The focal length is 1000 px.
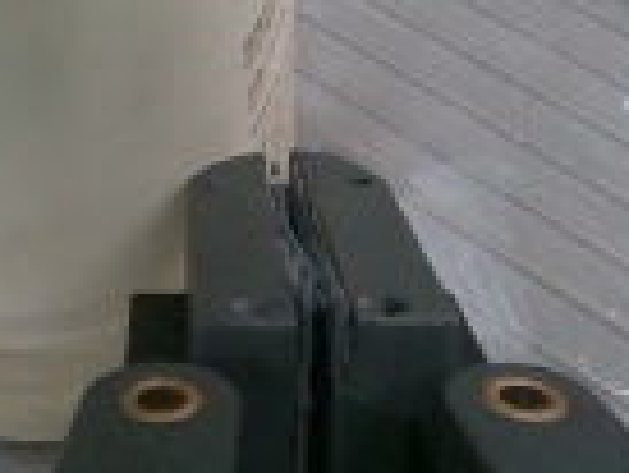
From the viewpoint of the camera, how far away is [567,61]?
18.7 centimetres

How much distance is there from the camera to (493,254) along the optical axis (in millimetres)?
172

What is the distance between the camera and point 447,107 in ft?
0.60

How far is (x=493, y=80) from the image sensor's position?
0.607 feet

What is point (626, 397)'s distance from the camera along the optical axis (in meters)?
0.16

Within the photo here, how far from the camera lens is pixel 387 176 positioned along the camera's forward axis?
17.7cm

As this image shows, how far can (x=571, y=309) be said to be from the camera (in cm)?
16.9

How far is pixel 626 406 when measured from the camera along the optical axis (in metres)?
0.16

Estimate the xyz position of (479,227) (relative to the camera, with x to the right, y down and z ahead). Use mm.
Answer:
(27, -2, 174)

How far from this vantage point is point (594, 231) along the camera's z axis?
0.572 ft

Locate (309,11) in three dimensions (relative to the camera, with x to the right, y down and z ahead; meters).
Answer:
(-0.001, -0.043, 0.191)
